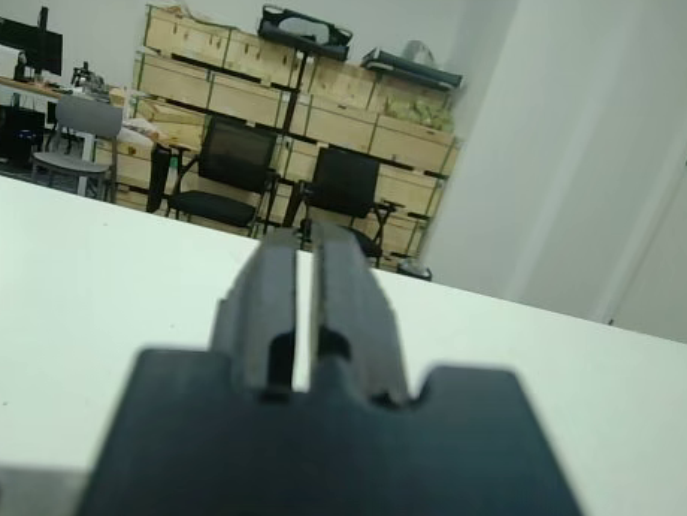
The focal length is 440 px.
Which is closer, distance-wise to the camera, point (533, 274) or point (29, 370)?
point (29, 370)

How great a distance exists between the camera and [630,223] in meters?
2.570

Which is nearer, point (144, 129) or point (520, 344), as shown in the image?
point (520, 344)

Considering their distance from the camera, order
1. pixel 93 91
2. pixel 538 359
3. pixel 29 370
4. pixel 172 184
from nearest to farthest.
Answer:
1. pixel 29 370
2. pixel 538 359
3. pixel 172 184
4. pixel 93 91

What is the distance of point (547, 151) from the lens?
249.7cm

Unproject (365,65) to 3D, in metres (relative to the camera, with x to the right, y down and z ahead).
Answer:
(0.115, -1.066, 2.512)

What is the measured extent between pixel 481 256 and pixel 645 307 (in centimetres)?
80.5

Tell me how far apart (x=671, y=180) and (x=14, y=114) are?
4067 millimetres

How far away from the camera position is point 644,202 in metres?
2.551

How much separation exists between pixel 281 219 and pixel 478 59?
141.7 centimetres

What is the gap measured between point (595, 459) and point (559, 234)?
8.157 feet

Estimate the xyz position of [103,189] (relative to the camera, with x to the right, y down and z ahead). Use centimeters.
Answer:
(-134.5, -38.9, 237.1)

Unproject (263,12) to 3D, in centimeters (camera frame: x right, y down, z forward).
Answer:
(-45.2, -137.7, 250.2)

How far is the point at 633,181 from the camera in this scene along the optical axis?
8.290 ft

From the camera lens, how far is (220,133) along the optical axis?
2.451m

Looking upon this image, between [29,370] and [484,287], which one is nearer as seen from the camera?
[29,370]

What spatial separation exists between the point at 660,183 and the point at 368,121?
1.589 meters

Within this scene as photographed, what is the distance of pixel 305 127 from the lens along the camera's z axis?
268.4cm

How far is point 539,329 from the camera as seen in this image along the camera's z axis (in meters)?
0.612

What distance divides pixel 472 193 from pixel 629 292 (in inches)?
37.52

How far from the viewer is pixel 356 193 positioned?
2.546 m

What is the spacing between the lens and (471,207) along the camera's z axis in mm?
2569

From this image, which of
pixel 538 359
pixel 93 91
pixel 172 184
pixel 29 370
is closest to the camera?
pixel 29 370
